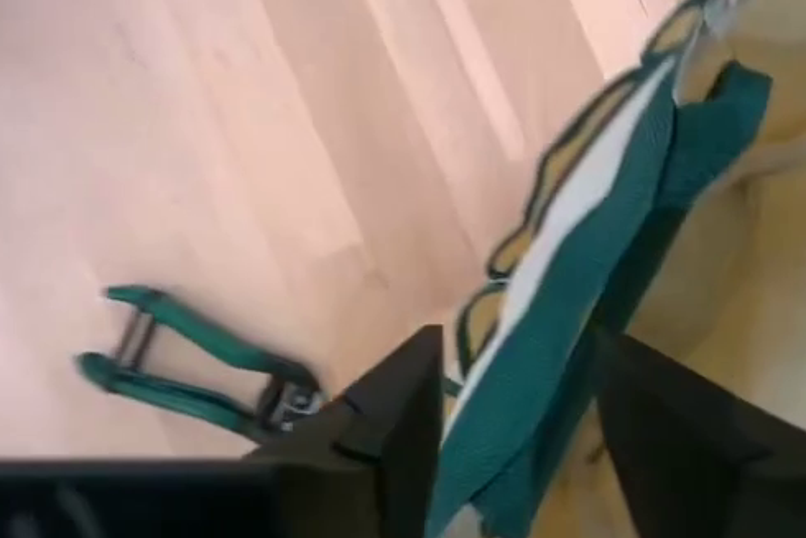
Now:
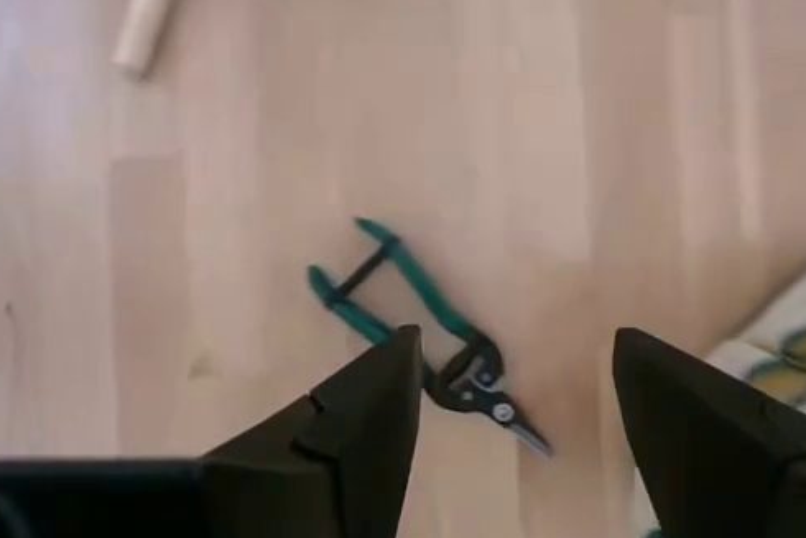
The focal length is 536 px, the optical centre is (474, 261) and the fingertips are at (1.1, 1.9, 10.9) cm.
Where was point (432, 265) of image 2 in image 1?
[207, 307]
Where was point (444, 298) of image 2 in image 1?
[235, 337]
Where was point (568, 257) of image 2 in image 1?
[338, 246]
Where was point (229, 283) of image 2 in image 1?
[7, 403]
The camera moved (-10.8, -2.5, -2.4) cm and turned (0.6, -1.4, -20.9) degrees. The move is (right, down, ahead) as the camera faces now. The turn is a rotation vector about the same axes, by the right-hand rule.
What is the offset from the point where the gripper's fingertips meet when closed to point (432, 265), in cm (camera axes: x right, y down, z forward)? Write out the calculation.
Same point in image 1: (207, 307)
Lens distortion: small
With the camera's turn undone = (207, 307) rotated by (-0.6, 1.4, 20.9) degrees = (223, 217)
Disparity in x = 223 - 432 = -209 px
Pixels from centre = 223 - 474 = -251 px
Depth = (focal length * move right - pixels from centre * move ahead) / disparity = (536 * (-10.8) - (-251) * (-2.4)) / (-209) = (-5788.8 - 602.4) / (-209) = -6391.2 / (-209) = 30.6 cm
Right of the camera = (x - centre x) * depth / focal length = (432 - 474) * 30.6 / 536 = -2.4 cm
Down from the camera = (y - centre y) * depth / focal length = (265 - 261) * 30.6 / 536 = 0.2 cm
From the fingertips = (right, down, depth) - fingertips = (-2.4, 0.2, 30.6) - (1.1, 1.9, 10.9) = (-3.5, -1.7, 19.7) cm
Would the fingertips close on that exact spot? no
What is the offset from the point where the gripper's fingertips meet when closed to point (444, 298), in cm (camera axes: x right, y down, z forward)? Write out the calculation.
Same point in image 1: (235, 337)
Lens distortion: small
With the camera's turn undone = (235, 337) rotated by (-0.6, 1.4, 20.9) degrees = (238, 255)
Disparity in x = 238 - 444 = -206 px
Pixels from centre = 238 - 474 = -236 px
Depth = (focal length * move right - pixels from centre * move ahead) / disparity = (536 * (-10.8) - (-236) * (-2.4)) / (-206) = (-5788.8 - 566.4) / (-206) = -6355.2 / (-206) = 30.9 cm
Right of the camera = (x - centre x) * depth / focal length = (444 - 474) * 30.9 / 536 = -1.7 cm
Down from the camera = (y - centre y) * depth / focal length = (298 - 261) * 30.9 / 536 = 2.1 cm
From the fingertips = (right, down, depth) - fingertips = (-1.7, 2.1, 30.9) - (1.1, 1.9, 10.9) = (-2.8, 0.2, 20.0) cm
Would the fingertips close on that exact spot? no
